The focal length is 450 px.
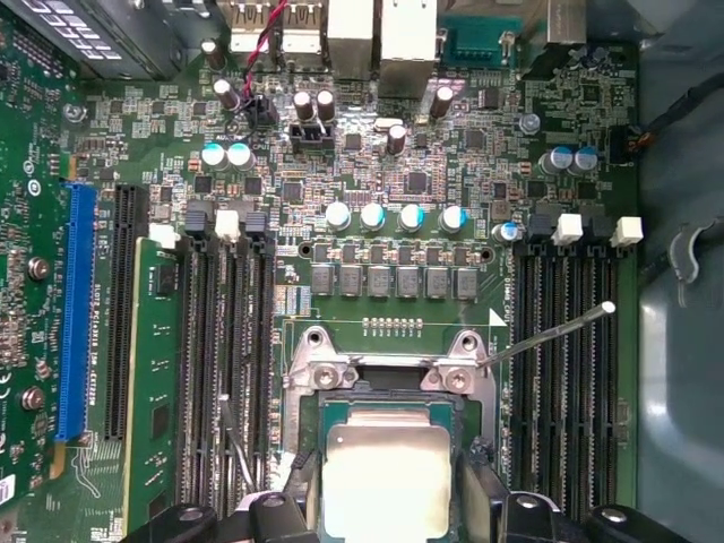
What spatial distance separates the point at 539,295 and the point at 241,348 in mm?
110

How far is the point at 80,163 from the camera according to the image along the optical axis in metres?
0.166

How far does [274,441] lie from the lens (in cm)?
16.2

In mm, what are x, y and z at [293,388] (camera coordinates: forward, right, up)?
(162, -24, -40)

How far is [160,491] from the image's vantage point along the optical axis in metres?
0.147

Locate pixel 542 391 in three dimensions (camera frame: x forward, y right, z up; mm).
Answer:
(162, 66, -41)

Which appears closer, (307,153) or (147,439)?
(147,439)

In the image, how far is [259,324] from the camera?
0.531 ft

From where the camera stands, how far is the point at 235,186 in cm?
16.6

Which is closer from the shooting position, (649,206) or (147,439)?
(147,439)

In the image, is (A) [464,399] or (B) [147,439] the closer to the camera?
(B) [147,439]

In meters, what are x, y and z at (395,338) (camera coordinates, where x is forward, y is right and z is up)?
(0.164, 0.013, -0.022)

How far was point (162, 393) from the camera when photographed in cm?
14.8

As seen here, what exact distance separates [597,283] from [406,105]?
9.6cm

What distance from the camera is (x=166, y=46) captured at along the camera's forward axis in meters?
0.161

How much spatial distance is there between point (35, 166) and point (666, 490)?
0.231 metres

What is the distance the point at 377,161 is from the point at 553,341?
0.304 ft

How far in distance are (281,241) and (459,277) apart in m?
0.066

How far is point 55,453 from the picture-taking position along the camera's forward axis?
0.152 metres

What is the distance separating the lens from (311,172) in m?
0.167

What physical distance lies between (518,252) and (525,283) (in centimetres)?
1.2
